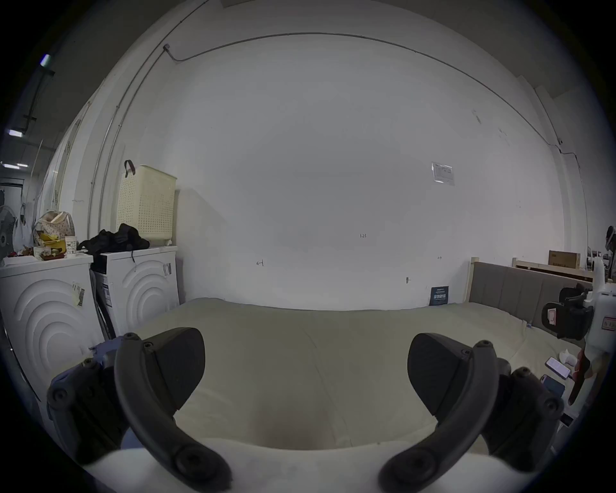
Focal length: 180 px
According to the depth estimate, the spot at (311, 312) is 41.0 inches from the camera.
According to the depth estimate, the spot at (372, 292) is 43.5 inches from the camera.
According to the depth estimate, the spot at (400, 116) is 40.5 inches from the camera.
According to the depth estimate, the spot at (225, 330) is 28.0 inches from the camera.
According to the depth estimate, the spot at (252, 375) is 17.7 inches from the camera.
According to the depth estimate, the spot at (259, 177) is 43.6 inches from the camera.
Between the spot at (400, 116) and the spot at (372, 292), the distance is 51.8 inches.
